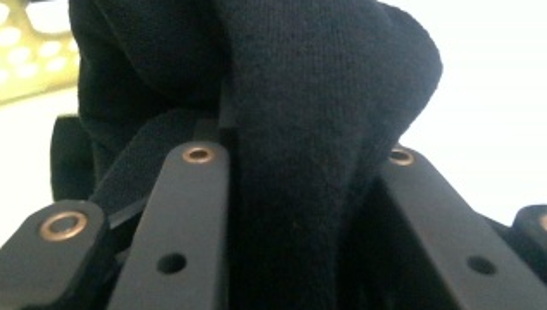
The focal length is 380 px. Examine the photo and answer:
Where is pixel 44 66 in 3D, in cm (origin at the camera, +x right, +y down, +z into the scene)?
(-13.4, -5.2, 20.8)

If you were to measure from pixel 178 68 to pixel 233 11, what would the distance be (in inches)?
1.17

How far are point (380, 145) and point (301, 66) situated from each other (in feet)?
0.074

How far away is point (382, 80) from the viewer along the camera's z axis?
77 mm

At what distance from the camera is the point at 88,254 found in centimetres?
5.6

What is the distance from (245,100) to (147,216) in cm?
2.9

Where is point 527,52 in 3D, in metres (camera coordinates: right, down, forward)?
(0.245, -0.100, 0.370)

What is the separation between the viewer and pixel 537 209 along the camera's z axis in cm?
7.0

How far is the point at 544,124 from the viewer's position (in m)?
0.349

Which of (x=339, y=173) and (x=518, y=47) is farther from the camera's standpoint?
(x=518, y=47)

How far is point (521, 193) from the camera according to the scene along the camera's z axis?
31.7 centimetres

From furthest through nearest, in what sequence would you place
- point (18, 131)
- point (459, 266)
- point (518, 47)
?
point (518, 47) > point (18, 131) > point (459, 266)

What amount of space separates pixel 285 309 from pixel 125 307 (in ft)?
0.110

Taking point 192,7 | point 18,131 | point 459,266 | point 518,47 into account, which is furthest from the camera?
point 518,47

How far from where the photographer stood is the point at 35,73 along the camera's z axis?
20.9 cm

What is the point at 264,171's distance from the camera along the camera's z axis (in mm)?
71

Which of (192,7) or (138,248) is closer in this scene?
(138,248)

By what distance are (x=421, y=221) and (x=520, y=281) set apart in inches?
0.60

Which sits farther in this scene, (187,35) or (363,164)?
(187,35)

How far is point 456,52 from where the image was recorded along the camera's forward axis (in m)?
0.340

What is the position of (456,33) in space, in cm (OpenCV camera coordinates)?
(16.8, -11.3, 34.9)

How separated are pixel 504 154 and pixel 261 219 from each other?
31.9cm

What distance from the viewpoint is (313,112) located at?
71 mm
